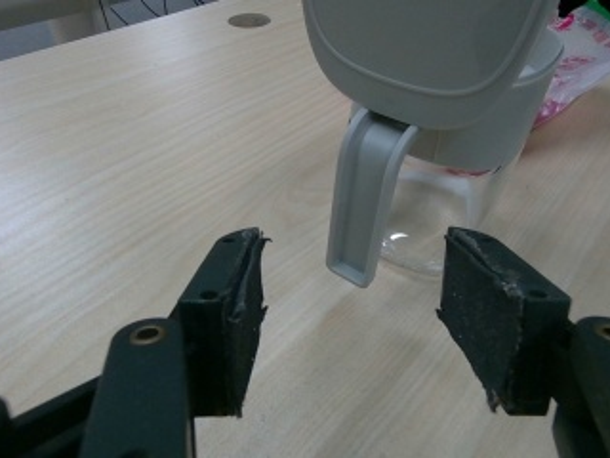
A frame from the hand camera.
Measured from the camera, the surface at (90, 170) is 268 mm away.
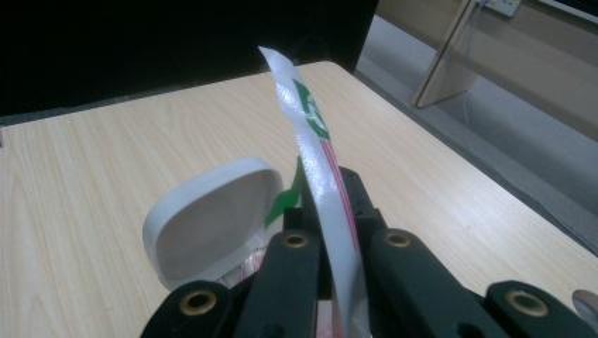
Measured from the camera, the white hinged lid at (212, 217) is 146 mm away.
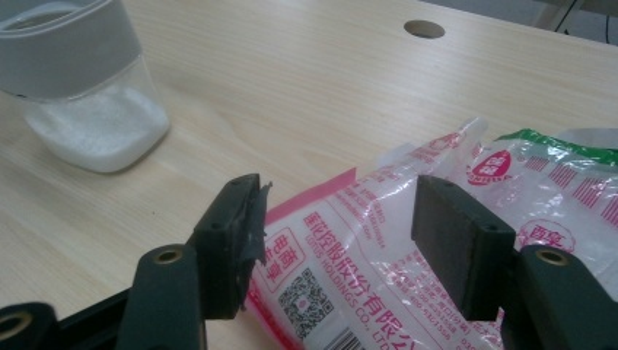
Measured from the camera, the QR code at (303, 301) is 130 mm away.
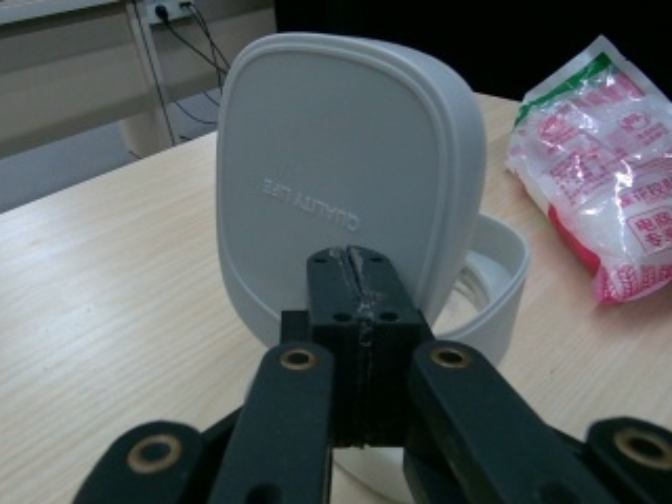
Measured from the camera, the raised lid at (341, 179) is 118 mm away.
